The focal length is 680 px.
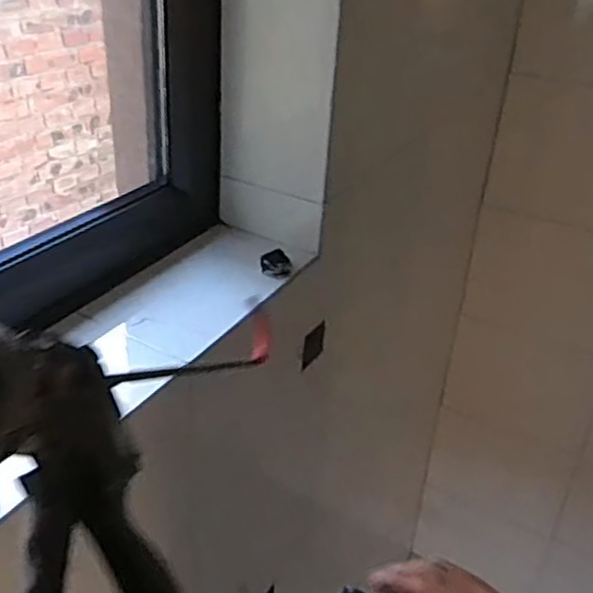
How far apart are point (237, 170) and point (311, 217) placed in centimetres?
15.3

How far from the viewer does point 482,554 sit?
2658 millimetres

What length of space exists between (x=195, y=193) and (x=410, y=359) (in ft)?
5.074

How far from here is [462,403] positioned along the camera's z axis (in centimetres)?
248.2

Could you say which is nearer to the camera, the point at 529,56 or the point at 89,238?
the point at 89,238

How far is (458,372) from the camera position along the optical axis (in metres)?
2.439

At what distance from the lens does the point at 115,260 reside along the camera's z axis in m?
1.025

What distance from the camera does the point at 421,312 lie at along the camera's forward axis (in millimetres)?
2383

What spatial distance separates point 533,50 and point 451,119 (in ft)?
1.048

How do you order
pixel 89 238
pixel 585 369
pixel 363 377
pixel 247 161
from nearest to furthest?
pixel 89 238
pixel 247 161
pixel 585 369
pixel 363 377

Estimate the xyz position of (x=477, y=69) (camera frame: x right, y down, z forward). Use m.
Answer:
(0.507, -0.637, 1.902)

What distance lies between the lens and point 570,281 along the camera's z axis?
211.0cm

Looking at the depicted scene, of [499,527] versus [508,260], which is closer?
[508,260]

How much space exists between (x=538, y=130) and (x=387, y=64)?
1.673 feet

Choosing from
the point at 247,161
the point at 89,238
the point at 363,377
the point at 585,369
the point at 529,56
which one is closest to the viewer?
the point at 89,238

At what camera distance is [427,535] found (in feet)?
8.630

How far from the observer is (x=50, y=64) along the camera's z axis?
2.316 metres

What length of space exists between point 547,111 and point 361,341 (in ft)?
3.354

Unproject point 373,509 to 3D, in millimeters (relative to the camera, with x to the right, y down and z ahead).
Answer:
(288, 796, 2599)

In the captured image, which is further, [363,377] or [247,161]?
[363,377]

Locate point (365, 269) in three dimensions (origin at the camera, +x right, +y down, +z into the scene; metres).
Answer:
(0.240, -0.094, 2.381)

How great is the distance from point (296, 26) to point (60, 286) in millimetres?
508

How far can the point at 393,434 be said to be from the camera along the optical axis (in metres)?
2.562
